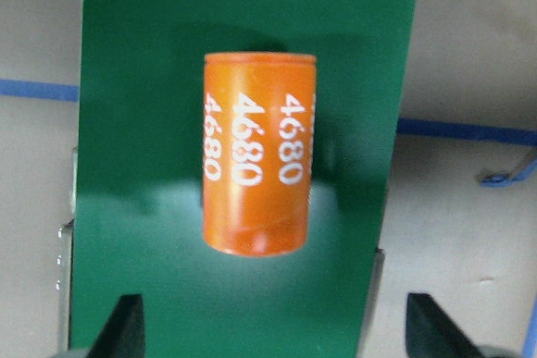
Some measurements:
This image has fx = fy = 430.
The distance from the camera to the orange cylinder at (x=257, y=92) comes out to 159 mm.
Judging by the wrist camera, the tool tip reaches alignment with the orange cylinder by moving up.
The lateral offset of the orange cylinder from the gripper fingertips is 7 mm left.
